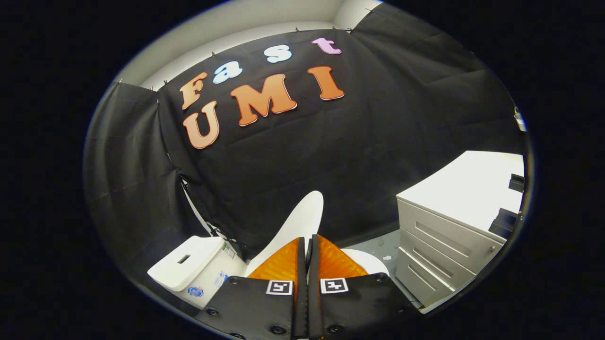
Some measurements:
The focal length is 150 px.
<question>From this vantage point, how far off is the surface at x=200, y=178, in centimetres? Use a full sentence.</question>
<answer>The surface at x=200, y=178 sits 102.4 cm from the camera.</answer>
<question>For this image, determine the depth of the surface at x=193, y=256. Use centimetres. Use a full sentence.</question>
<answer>From the viewpoint of this photo, the surface at x=193, y=256 is 30.5 cm away.</answer>
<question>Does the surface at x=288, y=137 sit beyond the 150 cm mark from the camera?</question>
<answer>no</answer>
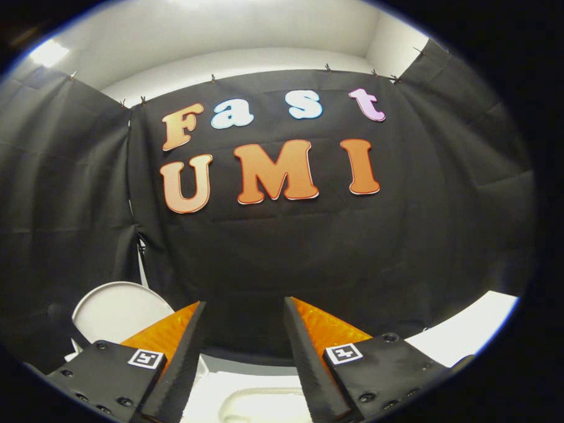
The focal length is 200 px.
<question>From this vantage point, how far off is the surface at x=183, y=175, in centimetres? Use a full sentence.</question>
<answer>The surface at x=183, y=175 sits 98.6 cm from the camera.</answer>
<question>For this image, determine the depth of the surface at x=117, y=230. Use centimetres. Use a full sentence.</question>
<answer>From the viewpoint of this photo, the surface at x=117, y=230 is 84.4 cm away.</answer>
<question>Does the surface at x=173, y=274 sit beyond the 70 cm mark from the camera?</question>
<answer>yes</answer>
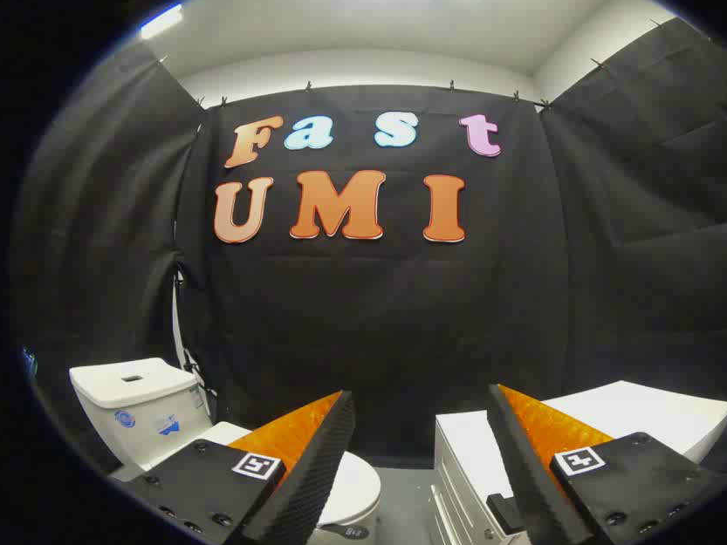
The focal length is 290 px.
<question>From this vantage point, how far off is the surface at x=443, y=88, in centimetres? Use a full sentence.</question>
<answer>The surface at x=443, y=88 sits 122.6 cm from the camera.</answer>
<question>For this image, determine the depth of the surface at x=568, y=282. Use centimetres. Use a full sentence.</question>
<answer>From the viewpoint of this photo, the surface at x=568, y=282 is 101.6 cm away.</answer>
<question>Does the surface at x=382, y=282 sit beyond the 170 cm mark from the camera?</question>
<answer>no</answer>
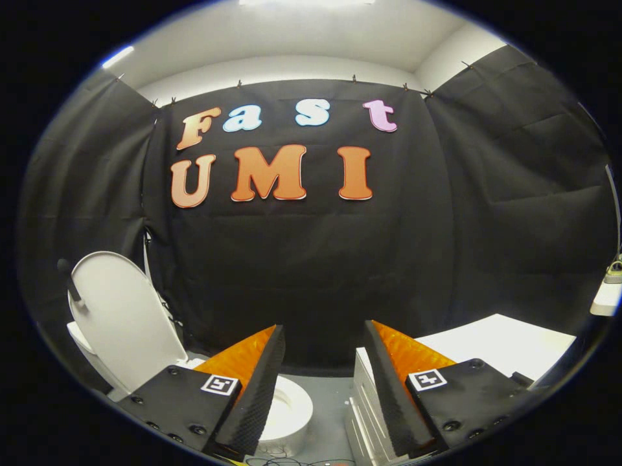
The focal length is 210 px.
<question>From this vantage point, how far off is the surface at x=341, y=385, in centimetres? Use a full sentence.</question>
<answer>The surface at x=341, y=385 sits 100.3 cm from the camera.</answer>
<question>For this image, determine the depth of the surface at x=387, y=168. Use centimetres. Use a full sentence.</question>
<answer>From the viewpoint of this photo, the surface at x=387, y=168 is 103.1 cm away.</answer>
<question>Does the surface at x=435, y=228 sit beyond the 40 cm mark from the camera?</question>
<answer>yes</answer>
